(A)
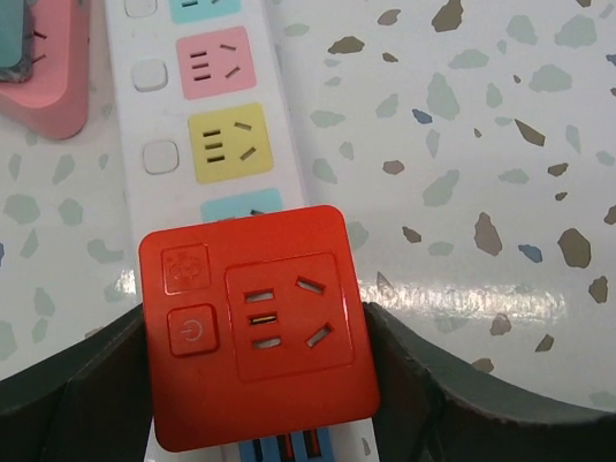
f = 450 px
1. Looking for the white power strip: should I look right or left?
left
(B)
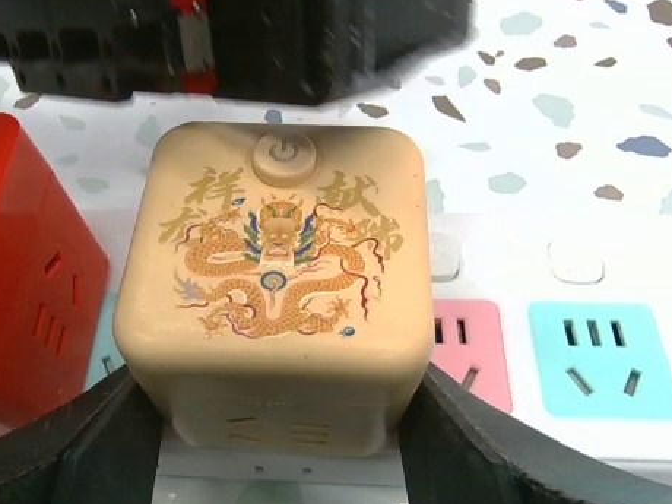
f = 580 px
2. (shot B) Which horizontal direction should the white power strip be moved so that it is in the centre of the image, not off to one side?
left
